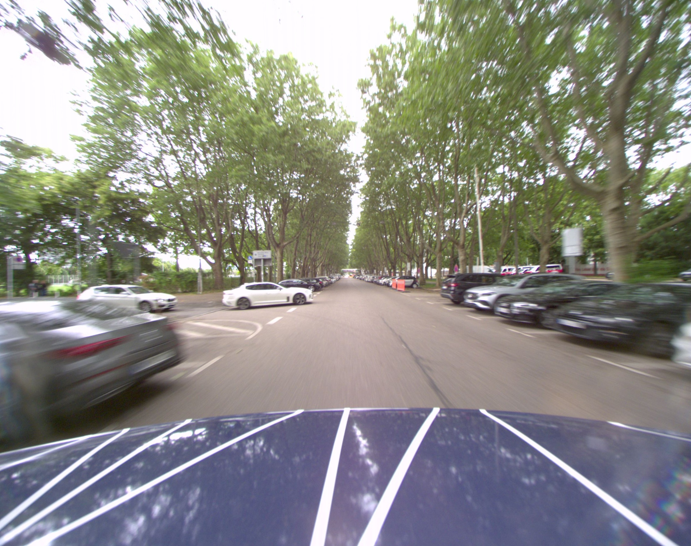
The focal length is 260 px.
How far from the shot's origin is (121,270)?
81.2ft

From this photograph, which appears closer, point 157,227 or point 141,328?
point 141,328

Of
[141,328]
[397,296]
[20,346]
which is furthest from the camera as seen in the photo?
[397,296]

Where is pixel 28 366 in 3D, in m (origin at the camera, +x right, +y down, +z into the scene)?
(-3.09, 0.92, 2.60)

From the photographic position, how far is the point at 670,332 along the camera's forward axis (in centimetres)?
490

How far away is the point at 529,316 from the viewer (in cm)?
726

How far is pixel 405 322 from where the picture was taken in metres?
9.04

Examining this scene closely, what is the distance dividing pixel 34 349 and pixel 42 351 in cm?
12

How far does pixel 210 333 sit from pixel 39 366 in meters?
6.04

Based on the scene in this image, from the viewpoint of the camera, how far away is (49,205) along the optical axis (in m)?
23.4

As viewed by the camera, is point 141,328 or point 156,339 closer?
point 156,339

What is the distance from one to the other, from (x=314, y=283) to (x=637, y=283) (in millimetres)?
22382

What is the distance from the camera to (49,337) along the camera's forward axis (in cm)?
293

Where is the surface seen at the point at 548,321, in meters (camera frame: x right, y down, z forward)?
(5.58, 1.34, 7.18)

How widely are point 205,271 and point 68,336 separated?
2889 cm

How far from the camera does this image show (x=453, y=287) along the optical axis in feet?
41.1

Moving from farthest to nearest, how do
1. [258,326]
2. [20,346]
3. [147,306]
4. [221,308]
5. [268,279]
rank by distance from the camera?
[268,279] → [221,308] → [147,306] → [258,326] → [20,346]

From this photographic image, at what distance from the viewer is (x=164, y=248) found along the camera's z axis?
26773mm

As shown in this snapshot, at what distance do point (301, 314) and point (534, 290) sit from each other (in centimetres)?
952

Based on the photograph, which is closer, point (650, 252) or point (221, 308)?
point (221, 308)

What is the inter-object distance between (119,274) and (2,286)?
10630 millimetres

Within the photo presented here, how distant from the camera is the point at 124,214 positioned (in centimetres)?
2398

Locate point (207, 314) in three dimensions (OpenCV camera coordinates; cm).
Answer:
(-698, 214, 1342)
